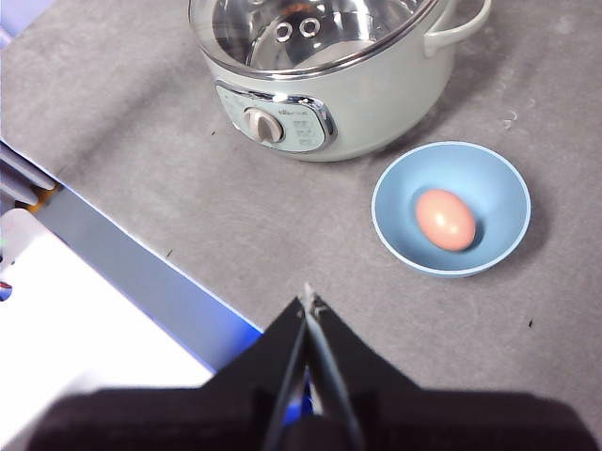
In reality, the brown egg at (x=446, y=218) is 5.9 cm wide.
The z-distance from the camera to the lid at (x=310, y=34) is 49.8 cm.
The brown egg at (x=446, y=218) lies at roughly 35.7 cm from the camera.
